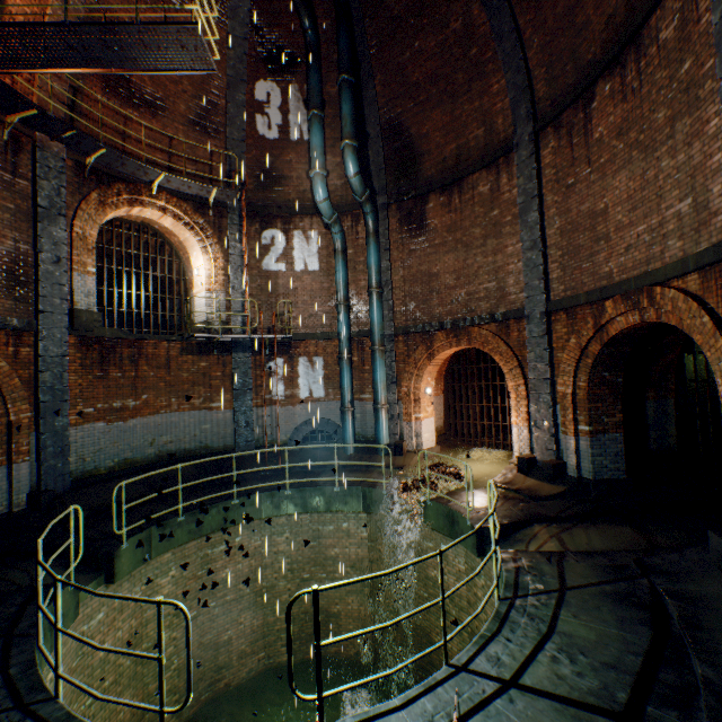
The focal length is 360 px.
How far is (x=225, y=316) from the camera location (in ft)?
43.3

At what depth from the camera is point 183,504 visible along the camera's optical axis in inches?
346

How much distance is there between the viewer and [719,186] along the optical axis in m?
5.47

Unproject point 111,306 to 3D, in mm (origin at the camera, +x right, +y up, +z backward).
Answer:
(-13433, 2941, -19406)

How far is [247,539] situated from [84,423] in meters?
5.62

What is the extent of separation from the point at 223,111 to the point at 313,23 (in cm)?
413

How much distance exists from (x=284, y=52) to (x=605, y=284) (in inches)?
520

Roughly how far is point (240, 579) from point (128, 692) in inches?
119

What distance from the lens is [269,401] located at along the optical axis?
542 inches

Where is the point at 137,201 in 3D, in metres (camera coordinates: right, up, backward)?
(-7.25, 5.16, -11.68)

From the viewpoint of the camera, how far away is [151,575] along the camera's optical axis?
27.5ft

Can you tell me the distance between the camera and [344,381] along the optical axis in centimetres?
1349

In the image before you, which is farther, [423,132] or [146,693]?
[423,132]

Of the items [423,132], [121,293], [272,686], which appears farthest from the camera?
[121,293]

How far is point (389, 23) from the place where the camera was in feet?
39.3

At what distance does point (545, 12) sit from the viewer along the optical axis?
9.20m

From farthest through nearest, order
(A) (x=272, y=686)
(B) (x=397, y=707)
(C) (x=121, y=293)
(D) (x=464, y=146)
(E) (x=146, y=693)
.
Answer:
(C) (x=121, y=293)
(D) (x=464, y=146)
(A) (x=272, y=686)
(E) (x=146, y=693)
(B) (x=397, y=707)

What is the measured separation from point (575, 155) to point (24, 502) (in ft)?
51.9

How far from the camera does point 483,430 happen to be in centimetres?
1777

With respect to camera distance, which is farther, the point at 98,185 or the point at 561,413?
the point at 98,185

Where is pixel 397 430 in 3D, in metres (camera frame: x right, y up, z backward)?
(1.35, -2.56, -13.34)

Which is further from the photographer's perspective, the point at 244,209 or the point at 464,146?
the point at 244,209

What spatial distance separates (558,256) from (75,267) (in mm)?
13156
